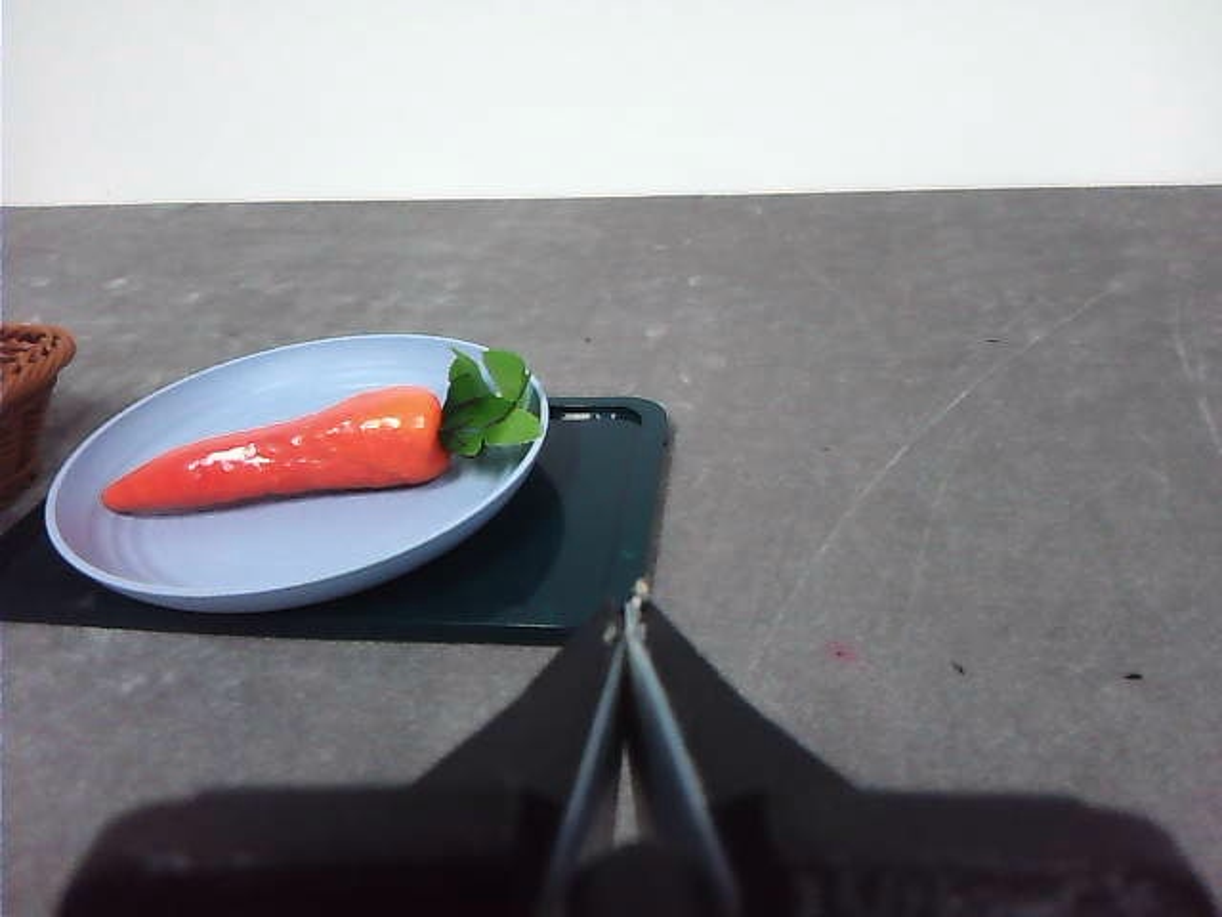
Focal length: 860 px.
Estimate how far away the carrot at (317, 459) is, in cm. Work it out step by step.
Actual size ≈ 16.2 cm
Opposite edges: (157, 513), (528, 388)
Apparent size = √((528 − 157)² + (513 − 388)²) = 391 px
Depth = focal length × actual size / apparent size = 860 × 16.2 / 391 = 35.6 cm
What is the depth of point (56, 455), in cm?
42.7
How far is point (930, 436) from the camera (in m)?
0.40
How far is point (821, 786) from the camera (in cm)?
7.9
